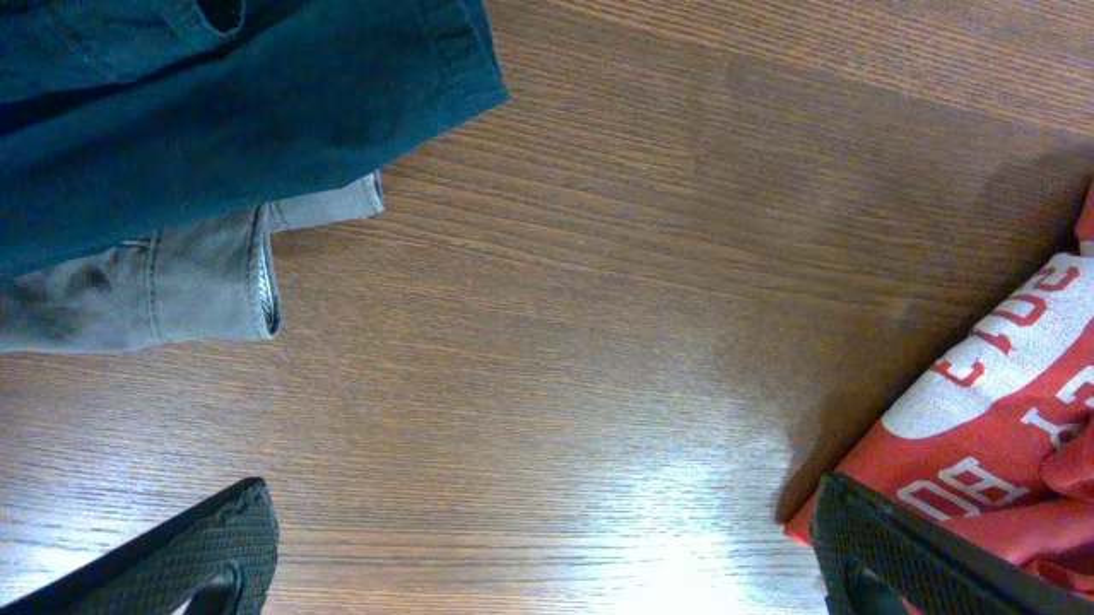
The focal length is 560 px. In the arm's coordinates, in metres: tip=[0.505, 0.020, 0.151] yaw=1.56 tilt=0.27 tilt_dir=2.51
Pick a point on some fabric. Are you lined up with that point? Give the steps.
Fabric: pixel (975, 451)
Where the gripper would land: (490, 300)
Error right in the picture ≈ 0.237 m
Error up in the picture ≈ -0.076 m
Picture right, in the arm's axes = (cos(yaw), sin(yaw)) = (cos(1.56), sin(1.56)) = (0.011, 1.000)
Picture up, in the arm's axes = (-sin(yaw), cos(yaw)) = (-1.000, 0.011)
Move = error right * picture right + error up * picture up = 0.237 * (0.011, 1.000) + (-0.076) * (-1.000, 0.011) = (0.079, 0.236) m
New position = tip + move = (0.505, 0.020) + (0.079, 0.236) = (0.584, 0.256) m
Distance to move = sqrt(0.079^2 + 0.236^2) = 0.249 m
Lined up (within 0.02 m)? 0.249 >= 0.02, so no
